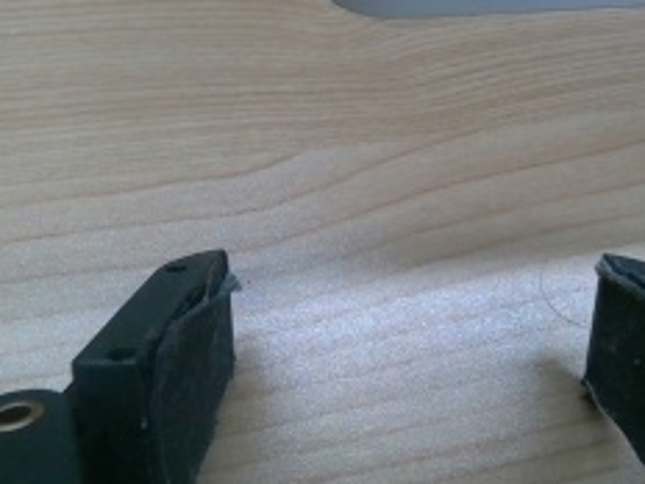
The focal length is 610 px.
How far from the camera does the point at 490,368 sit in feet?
0.351

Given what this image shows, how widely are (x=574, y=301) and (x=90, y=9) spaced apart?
136 mm

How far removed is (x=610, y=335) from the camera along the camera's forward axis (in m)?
0.084

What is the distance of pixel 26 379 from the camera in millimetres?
108

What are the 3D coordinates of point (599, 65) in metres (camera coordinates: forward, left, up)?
(0.146, -0.068, 0.044)

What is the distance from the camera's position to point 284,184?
0.129 m

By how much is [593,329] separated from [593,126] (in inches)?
2.58

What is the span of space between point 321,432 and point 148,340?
0.044m

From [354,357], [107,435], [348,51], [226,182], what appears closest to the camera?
[107,435]

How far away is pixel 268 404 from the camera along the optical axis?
0.343 feet

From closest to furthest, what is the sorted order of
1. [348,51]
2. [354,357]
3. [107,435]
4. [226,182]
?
[107,435]
[354,357]
[226,182]
[348,51]

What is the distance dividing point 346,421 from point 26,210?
7.8cm

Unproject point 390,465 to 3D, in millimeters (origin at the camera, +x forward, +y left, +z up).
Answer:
(99, -11, -37)

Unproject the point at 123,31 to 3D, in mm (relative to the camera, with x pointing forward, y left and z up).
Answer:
(154, 49, 52)

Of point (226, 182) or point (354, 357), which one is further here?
point (226, 182)

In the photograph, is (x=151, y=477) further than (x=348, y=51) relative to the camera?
No

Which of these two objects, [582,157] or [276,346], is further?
[582,157]

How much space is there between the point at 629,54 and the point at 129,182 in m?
0.124

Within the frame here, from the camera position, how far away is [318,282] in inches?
4.60

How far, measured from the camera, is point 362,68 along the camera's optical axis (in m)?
0.147

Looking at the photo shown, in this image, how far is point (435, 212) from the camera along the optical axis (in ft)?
0.409

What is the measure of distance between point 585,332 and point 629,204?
0.109 feet

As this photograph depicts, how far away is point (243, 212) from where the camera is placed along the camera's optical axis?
126 mm
